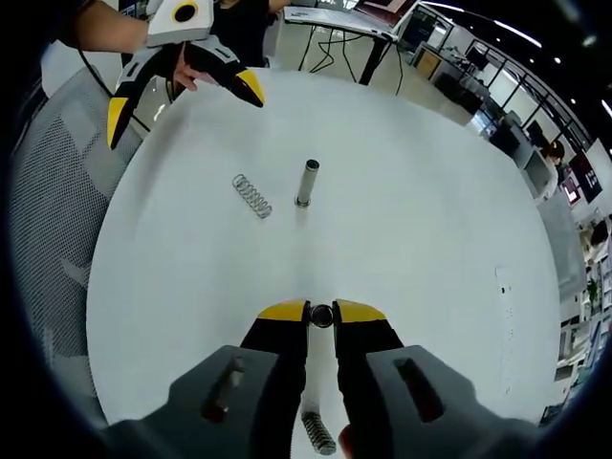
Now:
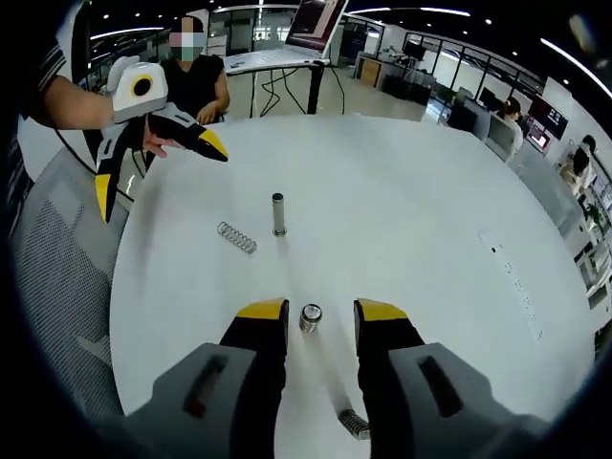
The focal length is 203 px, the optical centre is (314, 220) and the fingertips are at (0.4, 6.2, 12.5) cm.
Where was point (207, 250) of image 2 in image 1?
[217, 201]
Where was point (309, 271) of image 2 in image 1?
[323, 256]
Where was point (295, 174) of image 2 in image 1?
[335, 142]
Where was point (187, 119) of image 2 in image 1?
[228, 54]
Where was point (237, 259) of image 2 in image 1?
[247, 220]
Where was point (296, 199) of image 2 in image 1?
[329, 170]
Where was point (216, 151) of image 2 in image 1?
[252, 94]
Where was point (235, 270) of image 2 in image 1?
[242, 231]
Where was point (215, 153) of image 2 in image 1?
[251, 96]
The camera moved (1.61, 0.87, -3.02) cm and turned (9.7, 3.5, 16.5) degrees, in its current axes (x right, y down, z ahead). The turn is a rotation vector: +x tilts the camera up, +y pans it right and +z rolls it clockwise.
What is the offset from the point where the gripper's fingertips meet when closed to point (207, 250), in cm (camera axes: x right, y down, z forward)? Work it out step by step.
In image 1: (217, 201)
Lens distortion: too large to triangulate
Depth: about 21.8 cm
Right of the camera: about -12.7 cm
Down from the camera: about 3.5 cm
From the fingertips = (right, down, depth) - fingertips = (-12.7, 3.5, 21.8) - (0.4, 6.2, 12.5) = (-13.1, -2.7, 9.3) cm
Would closing now pinch that exact spot? no
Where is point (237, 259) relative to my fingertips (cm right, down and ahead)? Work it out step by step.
In image 1: (247, 220)
Lens distortion: too large to triangulate
Depth: about 21.6 cm
Right of the camera: about -8.7 cm
Down from the camera: about 4.3 cm
From the fingertips = (right, down, depth) - fingertips = (-8.7, 4.3, 21.6) - (0.4, 6.2, 12.5) = (-9.1, -1.9, 9.1) cm
Would closing now pinch that exact spot? no
